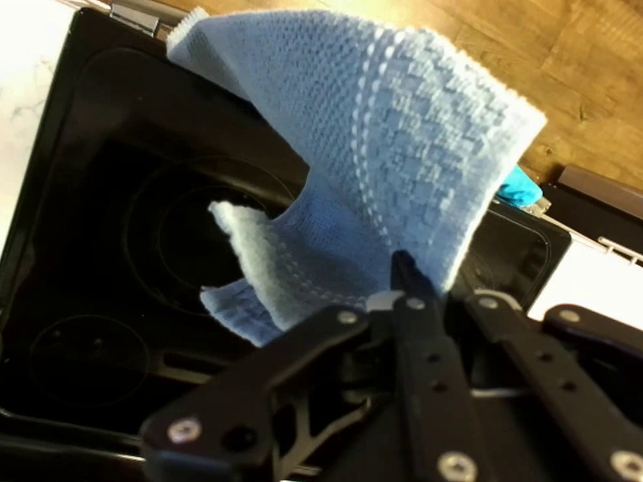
What distance separates point (260, 163) from the camera? No need to be exact.
~63 centimeters
What distance separates point (175, 90) from the camera? No need to be exact.
~58 centimeters
What distance separates point (92, 155) from the camera? No need to be exact.
~59 centimeters
What distance separates point (611, 335) from the camera? No need to be exact.
~11 centimeters
What distance separates point (596, 199) from the camera? No need to be exact.
~136 centimeters
What distance separates point (510, 55) from the camera? No need to be exact.
~142 centimeters
Tell me how far into the scene point (601, 89) sits, measured from the camera. No need to be exact.
~153 centimeters
Quick check: how far is point (175, 90) from point (510, 55)? No need to be exact.
~117 centimeters
